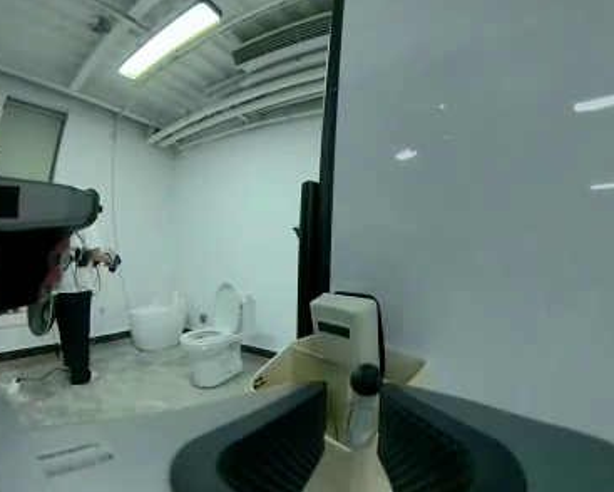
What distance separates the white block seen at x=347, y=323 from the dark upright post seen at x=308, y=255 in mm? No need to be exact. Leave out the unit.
115
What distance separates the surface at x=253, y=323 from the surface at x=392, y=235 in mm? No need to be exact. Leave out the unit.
2366
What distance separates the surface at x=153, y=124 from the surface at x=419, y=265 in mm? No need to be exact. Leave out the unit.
4092
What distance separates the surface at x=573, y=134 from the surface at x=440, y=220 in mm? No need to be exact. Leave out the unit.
126
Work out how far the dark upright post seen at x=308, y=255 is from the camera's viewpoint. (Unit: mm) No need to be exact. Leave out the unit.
287
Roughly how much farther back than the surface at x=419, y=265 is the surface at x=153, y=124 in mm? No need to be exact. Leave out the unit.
2966
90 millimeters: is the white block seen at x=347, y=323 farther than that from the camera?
Yes.
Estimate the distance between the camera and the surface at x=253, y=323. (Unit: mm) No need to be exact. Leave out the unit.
2385
